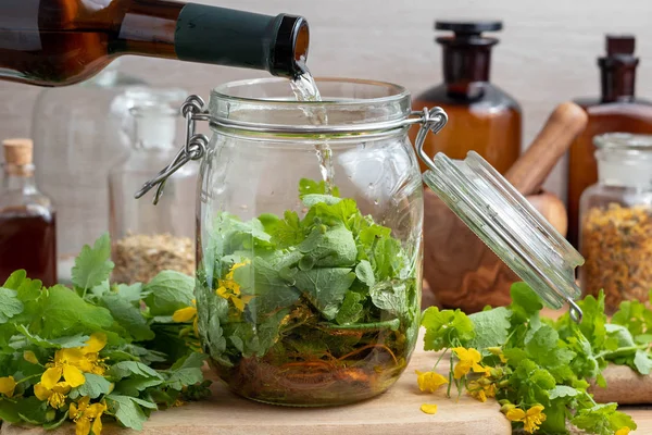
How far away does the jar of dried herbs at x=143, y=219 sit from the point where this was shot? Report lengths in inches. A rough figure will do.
Approximately 39 in
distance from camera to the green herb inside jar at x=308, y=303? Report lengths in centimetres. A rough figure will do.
Approximately 69 cm
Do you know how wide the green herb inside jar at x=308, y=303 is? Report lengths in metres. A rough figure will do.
Approximately 0.10 m
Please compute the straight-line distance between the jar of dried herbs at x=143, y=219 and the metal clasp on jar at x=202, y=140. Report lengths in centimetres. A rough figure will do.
Approximately 25 cm
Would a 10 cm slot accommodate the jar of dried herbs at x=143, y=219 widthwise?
Yes
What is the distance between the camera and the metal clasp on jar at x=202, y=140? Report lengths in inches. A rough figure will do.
Approximately 29 in
